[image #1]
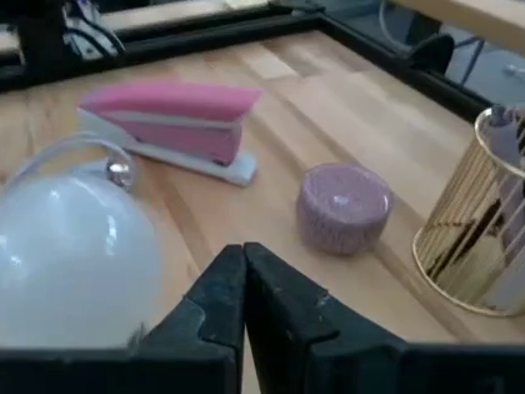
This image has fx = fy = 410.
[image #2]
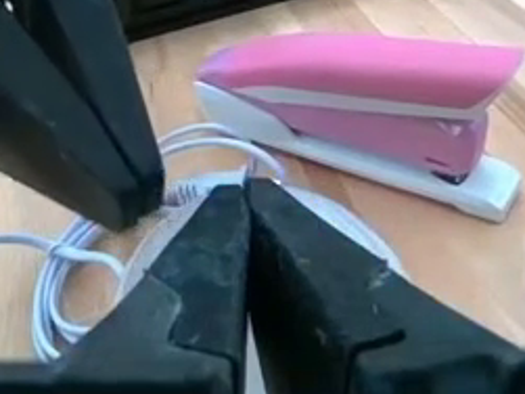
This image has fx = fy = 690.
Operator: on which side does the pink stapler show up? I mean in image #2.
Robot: right
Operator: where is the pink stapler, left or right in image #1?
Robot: left
